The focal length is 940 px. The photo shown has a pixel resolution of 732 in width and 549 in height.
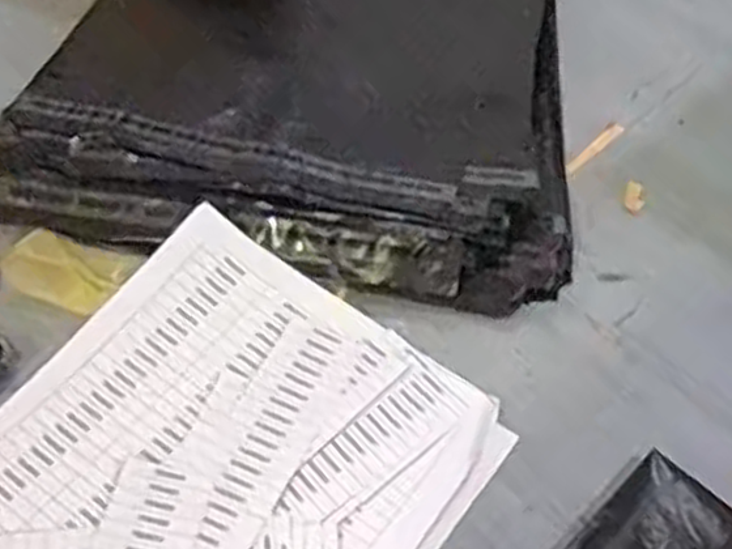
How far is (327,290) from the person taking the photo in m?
0.529

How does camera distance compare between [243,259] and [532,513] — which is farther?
[243,259]

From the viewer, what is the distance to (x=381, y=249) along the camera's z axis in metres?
0.533

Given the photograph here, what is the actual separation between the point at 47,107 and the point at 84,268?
122 mm

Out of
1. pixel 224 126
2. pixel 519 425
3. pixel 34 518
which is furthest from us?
pixel 224 126

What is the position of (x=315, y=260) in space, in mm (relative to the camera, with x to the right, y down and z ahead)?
(-29, -8, 537)

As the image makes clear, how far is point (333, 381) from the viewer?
0.499 meters

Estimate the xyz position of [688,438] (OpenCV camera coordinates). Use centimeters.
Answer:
(17.0, 8.6, 49.8)

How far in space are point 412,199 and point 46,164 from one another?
0.224 metres

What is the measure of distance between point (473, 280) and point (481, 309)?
1.7 centimetres

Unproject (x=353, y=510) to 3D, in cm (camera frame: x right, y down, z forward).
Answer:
(-0.6, 11.3, 45.6)

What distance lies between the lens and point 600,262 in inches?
22.72

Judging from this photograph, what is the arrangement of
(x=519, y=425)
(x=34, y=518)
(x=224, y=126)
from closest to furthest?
(x=34, y=518) < (x=519, y=425) < (x=224, y=126)

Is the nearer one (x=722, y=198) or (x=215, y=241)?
(x=215, y=241)

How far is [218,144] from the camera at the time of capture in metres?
0.562

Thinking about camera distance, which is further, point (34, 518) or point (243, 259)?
point (243, 259)

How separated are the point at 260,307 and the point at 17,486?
5.95 inches

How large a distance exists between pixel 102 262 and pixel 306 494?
0.601ft

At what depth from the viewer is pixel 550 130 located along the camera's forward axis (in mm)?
631

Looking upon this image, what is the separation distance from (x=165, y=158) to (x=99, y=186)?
0.042 metres

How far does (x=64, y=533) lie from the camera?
0.439m

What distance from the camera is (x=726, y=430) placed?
0.502 meters

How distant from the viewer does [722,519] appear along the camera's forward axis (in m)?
0.451
